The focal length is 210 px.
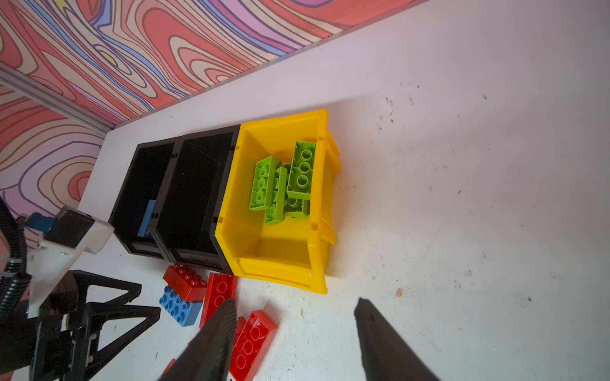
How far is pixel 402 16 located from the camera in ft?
1.148

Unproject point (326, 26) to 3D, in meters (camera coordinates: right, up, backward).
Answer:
(0.056, 0.288, -0.401)

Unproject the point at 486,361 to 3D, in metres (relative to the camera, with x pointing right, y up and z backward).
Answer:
(0.162, -0.135, -0.181)

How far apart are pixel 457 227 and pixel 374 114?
0.170m

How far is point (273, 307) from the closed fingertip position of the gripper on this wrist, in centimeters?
20.0

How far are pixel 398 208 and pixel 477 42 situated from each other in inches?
9.30

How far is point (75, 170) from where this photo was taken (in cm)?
63.3

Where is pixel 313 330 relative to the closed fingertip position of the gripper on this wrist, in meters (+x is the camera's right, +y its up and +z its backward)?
(0.018, -0.099, -0.149)

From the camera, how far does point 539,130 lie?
220 millimetres

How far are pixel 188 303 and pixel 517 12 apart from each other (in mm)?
568

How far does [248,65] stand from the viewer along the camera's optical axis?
482 millimetres

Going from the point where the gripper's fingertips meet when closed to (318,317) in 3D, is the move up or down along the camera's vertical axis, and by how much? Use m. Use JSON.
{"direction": "down", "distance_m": 0.086}

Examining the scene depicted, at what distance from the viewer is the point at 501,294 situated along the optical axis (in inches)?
7.53

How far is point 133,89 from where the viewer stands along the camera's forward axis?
1.861 feet

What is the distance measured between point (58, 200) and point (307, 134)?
759 millimetres

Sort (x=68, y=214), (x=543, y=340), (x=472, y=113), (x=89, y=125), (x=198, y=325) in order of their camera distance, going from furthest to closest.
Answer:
(x=89, y=125) > (x=198, y=325) > (x=472, y=113) > (x=68, y=214) > (x=543, y=340)

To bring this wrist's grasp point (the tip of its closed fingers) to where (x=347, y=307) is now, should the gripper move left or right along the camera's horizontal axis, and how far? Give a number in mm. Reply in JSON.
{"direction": "right", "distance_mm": 56}

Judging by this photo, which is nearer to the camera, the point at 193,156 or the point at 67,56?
the point at 193,156

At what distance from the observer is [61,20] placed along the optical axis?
0.433 m

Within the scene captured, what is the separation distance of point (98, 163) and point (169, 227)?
0.516 meters

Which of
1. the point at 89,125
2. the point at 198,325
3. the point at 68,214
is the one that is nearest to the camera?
the point at 68,214

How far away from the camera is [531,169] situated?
8.36 inches

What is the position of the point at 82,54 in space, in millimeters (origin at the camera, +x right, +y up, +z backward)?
(-493, 294, -492)

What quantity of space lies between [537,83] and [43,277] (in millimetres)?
542

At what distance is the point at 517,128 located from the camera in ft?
0.752

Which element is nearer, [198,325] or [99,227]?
[99,227]
